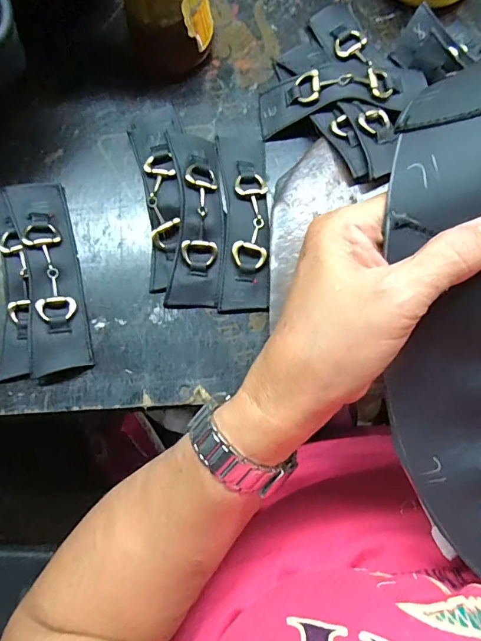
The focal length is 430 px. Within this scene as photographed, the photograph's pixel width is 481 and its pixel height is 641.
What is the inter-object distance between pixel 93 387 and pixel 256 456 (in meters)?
0.155

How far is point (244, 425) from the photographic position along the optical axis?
7.58 inches

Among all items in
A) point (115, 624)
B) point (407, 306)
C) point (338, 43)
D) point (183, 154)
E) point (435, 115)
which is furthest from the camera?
point (338, 43)

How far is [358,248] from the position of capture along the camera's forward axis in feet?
0.600

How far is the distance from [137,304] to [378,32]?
0.983 feet

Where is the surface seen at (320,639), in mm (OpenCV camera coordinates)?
(30, 121, 164)

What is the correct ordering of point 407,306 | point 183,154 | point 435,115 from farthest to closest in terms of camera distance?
point 183,154 → point 435,115 → point 407,306

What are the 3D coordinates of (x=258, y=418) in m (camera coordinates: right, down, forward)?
(0.008, 0.043, 0.188)

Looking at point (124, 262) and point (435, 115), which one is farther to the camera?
point (124, 262)

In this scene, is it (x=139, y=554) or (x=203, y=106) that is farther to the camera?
(x=203, y=106)

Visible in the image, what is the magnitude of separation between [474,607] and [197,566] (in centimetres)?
12.8

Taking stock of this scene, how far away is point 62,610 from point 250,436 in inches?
5.47

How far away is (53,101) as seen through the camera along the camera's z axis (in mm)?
341

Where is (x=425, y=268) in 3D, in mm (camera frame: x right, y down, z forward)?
(70, -20, 165)

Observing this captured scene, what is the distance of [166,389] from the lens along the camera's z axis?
0.302 metres

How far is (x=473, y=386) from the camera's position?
0.649 ft

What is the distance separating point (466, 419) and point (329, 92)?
246 mm

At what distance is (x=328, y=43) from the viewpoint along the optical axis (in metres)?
0.350

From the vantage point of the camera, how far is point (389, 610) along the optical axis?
17.1cm

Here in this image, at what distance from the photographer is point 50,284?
0.307 meters

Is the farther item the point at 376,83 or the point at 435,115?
the point at 376,83

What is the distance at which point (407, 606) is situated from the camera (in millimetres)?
172

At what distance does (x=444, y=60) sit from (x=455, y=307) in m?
0.241
